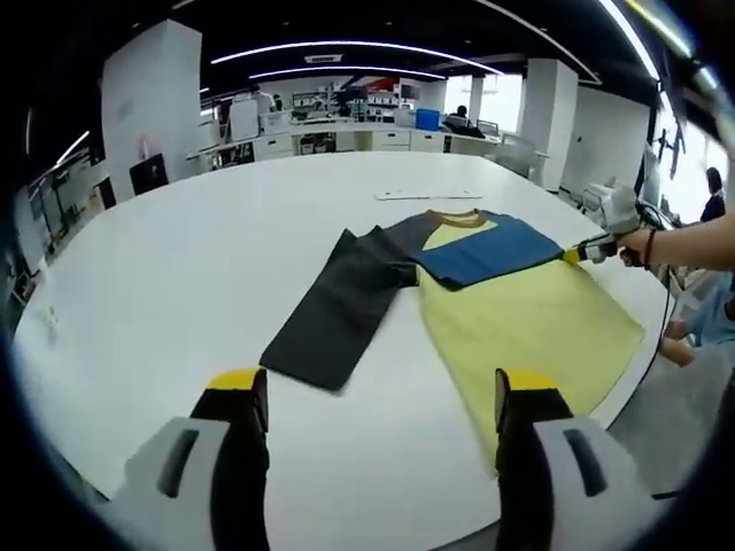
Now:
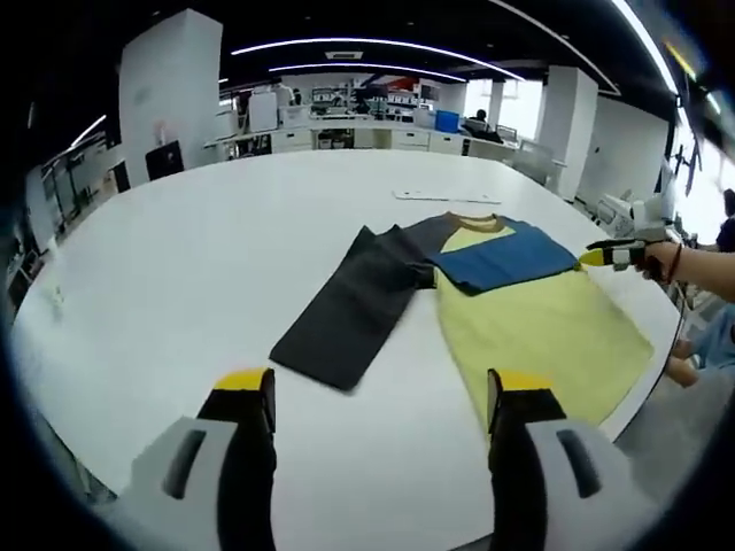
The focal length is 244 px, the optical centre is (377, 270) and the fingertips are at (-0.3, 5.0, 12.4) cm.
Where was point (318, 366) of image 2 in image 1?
[306, 368]
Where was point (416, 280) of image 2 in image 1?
[399, 279]
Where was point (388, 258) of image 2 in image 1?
[370, 260]
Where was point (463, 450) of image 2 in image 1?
[455, 448]
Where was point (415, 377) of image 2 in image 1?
[401, 374]
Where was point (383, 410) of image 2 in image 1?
[371, 408]
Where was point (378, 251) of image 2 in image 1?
[359, 254]
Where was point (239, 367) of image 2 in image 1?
[231, 368]
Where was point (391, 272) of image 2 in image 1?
[373, 273]
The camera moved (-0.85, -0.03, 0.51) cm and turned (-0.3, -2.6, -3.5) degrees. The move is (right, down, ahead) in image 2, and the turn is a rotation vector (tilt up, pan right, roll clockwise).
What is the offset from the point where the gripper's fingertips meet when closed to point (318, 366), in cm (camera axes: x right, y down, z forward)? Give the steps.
Same point in image 1: (306, 368)
Lens distortion: small
With the camera's turn undone = (306, 368) rotated by (0.3, 2.6, 3.5) degrees = (312, 361)
Disparity in x = 312 - 318 = -6 px, too small to triangulate
Estimated depth ≈ 20.1 cm
Right of the camera ≈ -5.3 cm
Down from the camera ≈ 8.5 cm
From the fingertips = (right, down, depth) - fingertips = (-5.3, 8.5, 20.1) - (-0.3, 5.0, 12.4) = (-5.0, 3.5, 7.7) cm
Between the fingers? no
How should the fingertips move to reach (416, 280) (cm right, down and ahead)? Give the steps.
Same point in image 1: (399, 279)
Lens distortion: small
With the camera's turn undone = (399, 279) rotated by (0.3, 2.6, 3.5) degrees = (410, 279)
Disparity in x = 410 - 416 = -6 px, too small to triangulate
Estimated depth ≈ 29.0 cm
Right of the camera = (x - centre x) × depth / focal length = (416 - 377) × 29.0 / 244 = 4.6 cm
Down from the camera = (y - centre y) × depth / focal length = (280 - 270) × 29.0 / 244 = 1.2 cm
From the fingertips = (right, down, depth) - fingertips = (4.6, 1.2, 29.0) - (-0.3, 5.0, 12.4) = (4.9, -3.8, 16.6) cm
Between the fingers? no
